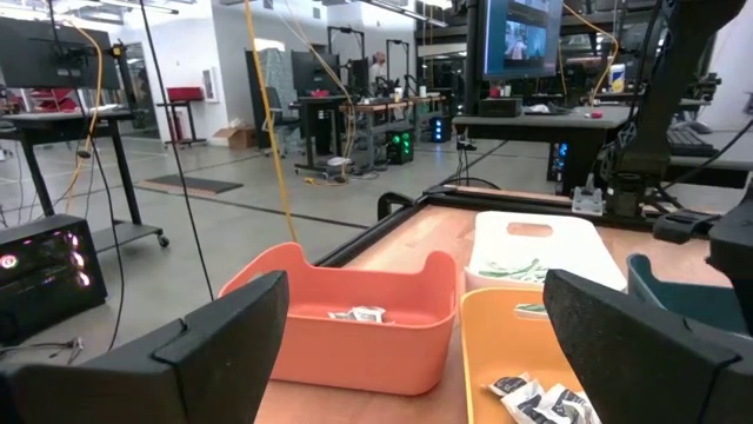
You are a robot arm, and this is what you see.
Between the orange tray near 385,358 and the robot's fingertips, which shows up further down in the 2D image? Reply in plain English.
The orange tray near 385,358 is further down in the 2D image.
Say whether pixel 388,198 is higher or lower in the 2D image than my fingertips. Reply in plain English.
In the 2D image, pixel 388,198 appears higher than the fingertips.
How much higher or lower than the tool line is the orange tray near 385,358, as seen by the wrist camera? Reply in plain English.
To bring the jaws onto the orange tray near 385,358 vertically in the wrist view, the gripper should travel 15.0 centimeters down.
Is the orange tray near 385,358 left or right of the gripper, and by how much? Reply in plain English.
The side-to-side move that centers the gripper on the orange tray near 385,358 is 0.6 centimeters to the left.
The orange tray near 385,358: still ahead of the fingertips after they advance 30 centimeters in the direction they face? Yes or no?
No.
